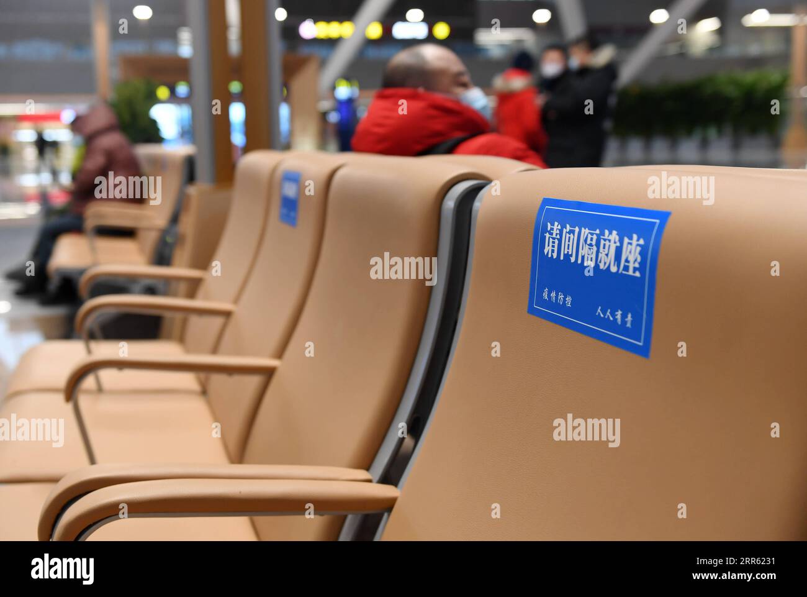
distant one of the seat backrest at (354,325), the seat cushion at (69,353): the seat cushion
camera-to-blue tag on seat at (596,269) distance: 1.56 meters
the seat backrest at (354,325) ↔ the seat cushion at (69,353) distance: 1.45 meters
